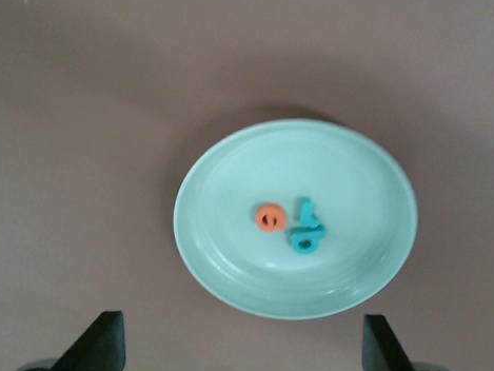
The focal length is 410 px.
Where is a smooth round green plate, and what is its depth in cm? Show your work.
Position in the image: (279, 161)
Opposite edges: (174, 219), (416, 219)
Size in pixels = 416 - 174 = 242 px
Physical size ≈ 19.7 cm
Distance from the camera = focal length * physical size / size in pixels = 410 * 19.7 / 242 = 33.4 cm
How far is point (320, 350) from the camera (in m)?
0.441
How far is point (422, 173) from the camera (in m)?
0.339
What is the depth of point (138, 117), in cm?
32.2
